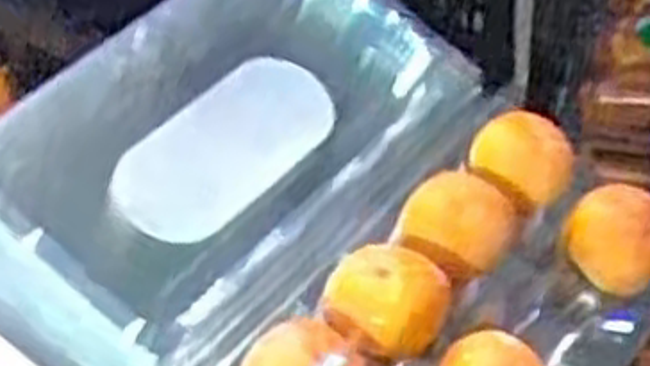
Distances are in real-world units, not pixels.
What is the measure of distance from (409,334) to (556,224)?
0.373ft

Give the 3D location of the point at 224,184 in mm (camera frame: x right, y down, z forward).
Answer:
(-57, 1, 686)

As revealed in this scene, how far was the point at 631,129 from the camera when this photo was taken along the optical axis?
82.7 centimetres

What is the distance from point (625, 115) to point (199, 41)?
321 mm

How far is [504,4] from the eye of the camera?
1.24 metres

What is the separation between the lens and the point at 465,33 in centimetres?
138.4

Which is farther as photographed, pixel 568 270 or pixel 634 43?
pixel 634 43

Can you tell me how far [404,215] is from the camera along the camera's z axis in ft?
1.91

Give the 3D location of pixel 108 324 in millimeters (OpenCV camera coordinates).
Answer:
(-94, 61, 528)

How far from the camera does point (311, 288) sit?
648mm

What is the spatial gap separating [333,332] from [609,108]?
0.37 metres

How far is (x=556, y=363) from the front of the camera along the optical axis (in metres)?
0.62

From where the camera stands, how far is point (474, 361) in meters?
0.54

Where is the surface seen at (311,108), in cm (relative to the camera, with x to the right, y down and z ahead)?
(-0.7, -4.0, 65.7)

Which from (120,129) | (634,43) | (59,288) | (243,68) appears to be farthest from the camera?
(634,43)

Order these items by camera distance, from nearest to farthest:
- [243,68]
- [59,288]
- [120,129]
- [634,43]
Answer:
1. [59,288]
2. [120,129]
3. [243,68]
4. [634,43]

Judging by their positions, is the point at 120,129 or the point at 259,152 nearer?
the point at 120,129

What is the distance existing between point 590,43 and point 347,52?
0.24 metres

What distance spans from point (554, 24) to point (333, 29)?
0.21 meters

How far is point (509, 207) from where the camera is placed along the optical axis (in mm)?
594

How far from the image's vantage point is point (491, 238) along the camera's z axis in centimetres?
58.8

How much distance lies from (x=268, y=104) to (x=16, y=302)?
0.18 m

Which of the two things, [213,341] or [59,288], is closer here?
[59,288]
